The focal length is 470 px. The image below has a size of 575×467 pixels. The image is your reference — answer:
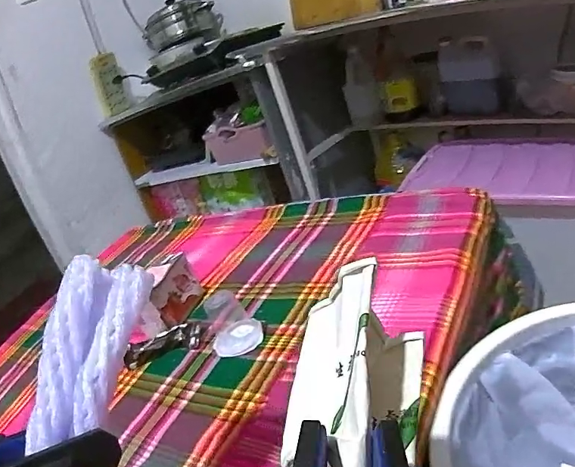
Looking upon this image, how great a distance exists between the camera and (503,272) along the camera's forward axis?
465mm

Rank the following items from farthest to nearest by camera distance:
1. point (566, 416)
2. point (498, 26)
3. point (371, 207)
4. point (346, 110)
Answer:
point (346, 110), point (498, 26), point (371, 207), point (566, 416)

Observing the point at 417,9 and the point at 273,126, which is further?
the point at 273,126

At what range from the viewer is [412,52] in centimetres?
123.6

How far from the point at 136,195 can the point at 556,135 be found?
1.396m

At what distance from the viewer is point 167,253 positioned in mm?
627

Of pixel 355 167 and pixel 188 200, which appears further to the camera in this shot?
pixel 188 200

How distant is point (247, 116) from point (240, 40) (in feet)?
0.756

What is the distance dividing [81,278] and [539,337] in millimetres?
311

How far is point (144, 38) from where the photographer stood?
166.1 cm

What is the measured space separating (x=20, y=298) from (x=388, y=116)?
7.790 feet

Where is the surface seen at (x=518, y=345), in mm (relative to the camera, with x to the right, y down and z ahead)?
(172, 79, 309)

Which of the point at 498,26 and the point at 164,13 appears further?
the point at 164,13

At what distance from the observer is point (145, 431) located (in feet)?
1.036

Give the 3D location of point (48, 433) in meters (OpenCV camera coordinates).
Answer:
(-0.101, 0.076, 0.160)

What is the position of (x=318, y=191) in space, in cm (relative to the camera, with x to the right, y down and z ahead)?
(8.2, -11.7, 127.6)

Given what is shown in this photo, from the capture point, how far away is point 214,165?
1422 millimetres

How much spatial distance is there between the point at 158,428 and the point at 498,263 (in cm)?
36.7

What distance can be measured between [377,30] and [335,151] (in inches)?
15.16

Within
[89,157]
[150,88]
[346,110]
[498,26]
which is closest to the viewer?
[498,26]

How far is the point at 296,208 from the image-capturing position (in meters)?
0.591

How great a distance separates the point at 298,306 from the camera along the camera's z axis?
39.6cm

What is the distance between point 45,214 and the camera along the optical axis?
1461 millimetres
